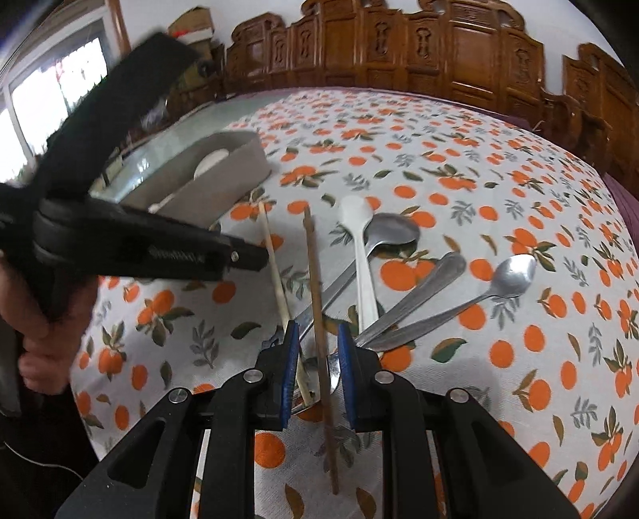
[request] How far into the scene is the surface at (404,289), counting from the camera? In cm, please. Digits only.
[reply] 15.8
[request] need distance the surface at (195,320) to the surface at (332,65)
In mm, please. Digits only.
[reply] 1463
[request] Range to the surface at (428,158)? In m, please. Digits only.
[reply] 0.261
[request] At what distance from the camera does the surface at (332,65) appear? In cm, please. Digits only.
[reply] 102.2
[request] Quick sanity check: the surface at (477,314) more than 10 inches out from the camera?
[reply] no
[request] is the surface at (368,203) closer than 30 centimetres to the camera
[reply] yes
